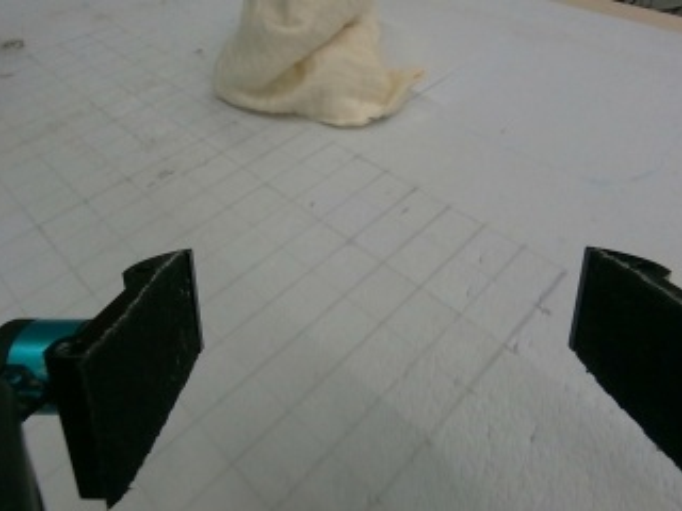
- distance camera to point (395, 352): 167 millimetres.
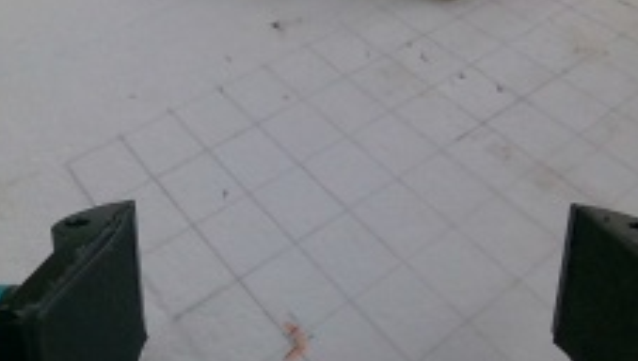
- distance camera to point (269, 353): 151 millimetres.
